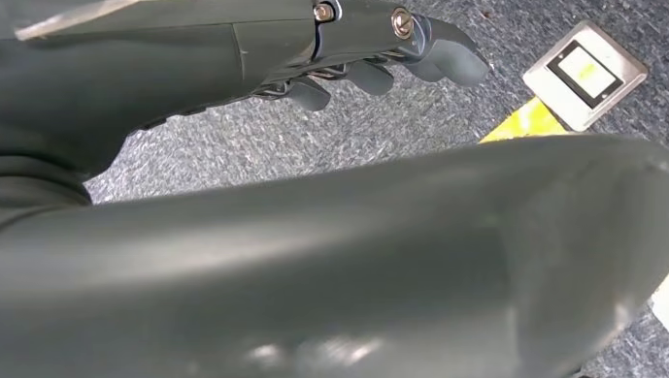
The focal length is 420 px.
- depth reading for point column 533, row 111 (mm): 573
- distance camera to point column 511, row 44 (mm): 593
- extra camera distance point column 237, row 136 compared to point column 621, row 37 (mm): 283
